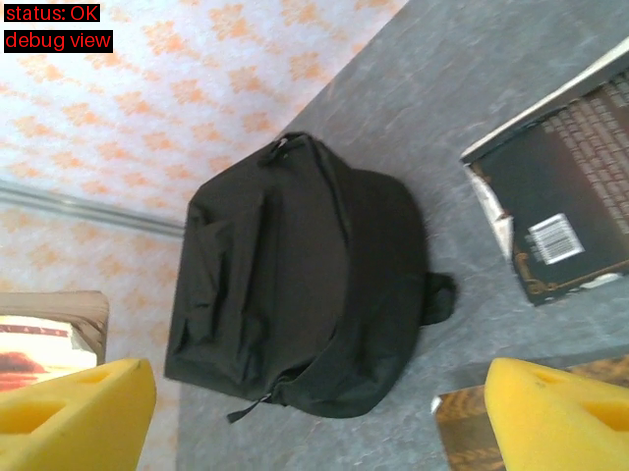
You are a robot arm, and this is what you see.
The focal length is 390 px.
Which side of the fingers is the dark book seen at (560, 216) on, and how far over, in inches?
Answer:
6.8 right
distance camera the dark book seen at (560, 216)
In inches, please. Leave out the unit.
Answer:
10.8
